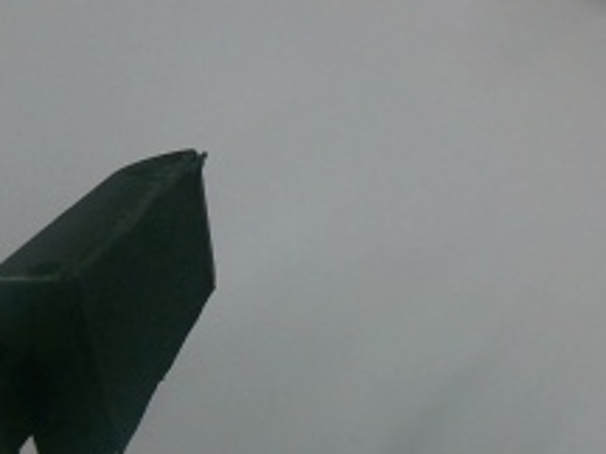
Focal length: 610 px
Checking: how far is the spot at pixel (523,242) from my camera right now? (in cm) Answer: 24.8 cm.
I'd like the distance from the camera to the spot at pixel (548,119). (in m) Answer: 0.297 m.
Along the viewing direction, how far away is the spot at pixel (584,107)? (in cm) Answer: 30.2 cm.
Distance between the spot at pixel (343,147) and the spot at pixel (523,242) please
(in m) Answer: 0.093 m.
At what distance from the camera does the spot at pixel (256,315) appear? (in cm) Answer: 23.0 cm.
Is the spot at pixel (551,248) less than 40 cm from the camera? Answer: Yes.
